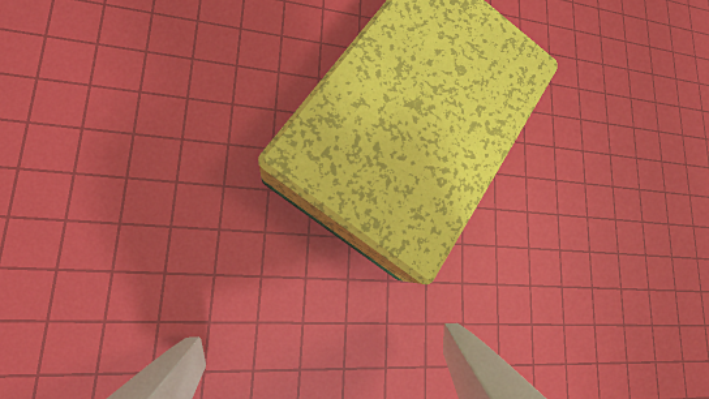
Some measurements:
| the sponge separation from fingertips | 8.2 cm |
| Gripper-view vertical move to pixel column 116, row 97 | up |
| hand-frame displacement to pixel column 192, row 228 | 4.9 cm to the left, 3.4 cm up, 2.3 cm forward |
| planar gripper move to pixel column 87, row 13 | 9.0 cm to the left, 11.1 cm up |
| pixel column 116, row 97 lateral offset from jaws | 7.8 cm to the left |
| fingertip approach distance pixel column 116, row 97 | 3.9 cm |
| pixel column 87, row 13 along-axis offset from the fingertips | 5.1 cm |
